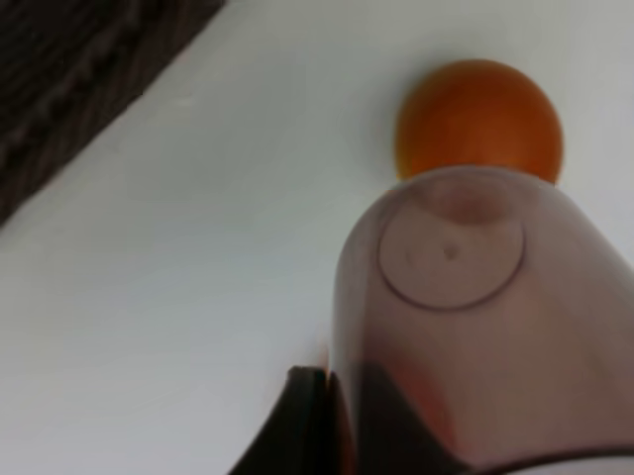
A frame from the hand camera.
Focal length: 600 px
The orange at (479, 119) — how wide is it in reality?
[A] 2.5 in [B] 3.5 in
[A]
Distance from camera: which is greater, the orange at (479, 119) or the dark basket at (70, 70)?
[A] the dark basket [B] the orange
[A]
